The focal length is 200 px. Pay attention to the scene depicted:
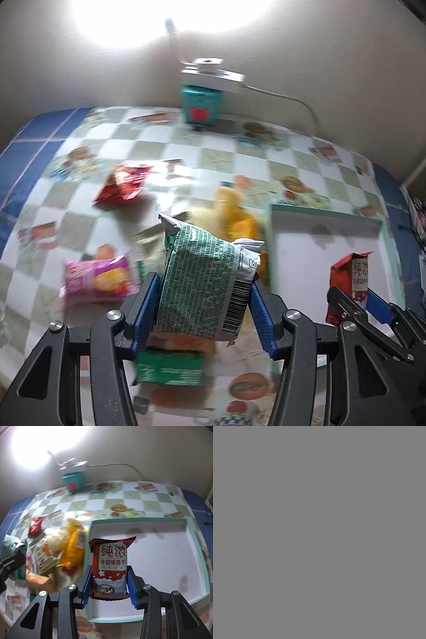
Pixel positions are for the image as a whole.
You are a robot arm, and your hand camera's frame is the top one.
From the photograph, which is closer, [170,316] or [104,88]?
[170,316]

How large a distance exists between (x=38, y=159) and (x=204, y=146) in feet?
1.263

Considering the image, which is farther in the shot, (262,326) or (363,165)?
(363,165)

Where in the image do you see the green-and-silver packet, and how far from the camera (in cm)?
(204,278), 10.3 cm

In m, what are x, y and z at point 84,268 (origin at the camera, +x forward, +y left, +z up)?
(0.193, 0.148, -0.063)

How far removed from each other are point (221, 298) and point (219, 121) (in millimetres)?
430

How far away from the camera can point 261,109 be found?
441mm

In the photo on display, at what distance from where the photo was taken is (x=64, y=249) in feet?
0.765

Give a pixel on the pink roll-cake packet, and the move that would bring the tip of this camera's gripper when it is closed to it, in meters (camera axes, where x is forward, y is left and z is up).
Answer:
(97, 281), offset (0.061, 0.121, -0.033)

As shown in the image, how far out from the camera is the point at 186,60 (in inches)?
13.72

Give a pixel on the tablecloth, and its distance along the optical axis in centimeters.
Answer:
[218, 157], 37.0 centimeters

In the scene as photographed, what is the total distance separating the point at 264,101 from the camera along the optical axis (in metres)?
0.423

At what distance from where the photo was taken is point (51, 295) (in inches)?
7.60

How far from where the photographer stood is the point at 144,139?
0.376 meters

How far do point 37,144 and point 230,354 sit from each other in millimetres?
607

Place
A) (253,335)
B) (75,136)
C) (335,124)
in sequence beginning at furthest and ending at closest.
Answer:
(335,124) > (75,136) > (253,335)

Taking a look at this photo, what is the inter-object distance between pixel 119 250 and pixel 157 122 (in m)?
0.304

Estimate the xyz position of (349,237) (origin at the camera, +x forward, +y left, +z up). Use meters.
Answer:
(0.315, -0.259, -0.041)

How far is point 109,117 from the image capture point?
0.411 metres

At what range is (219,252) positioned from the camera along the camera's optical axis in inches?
4.27
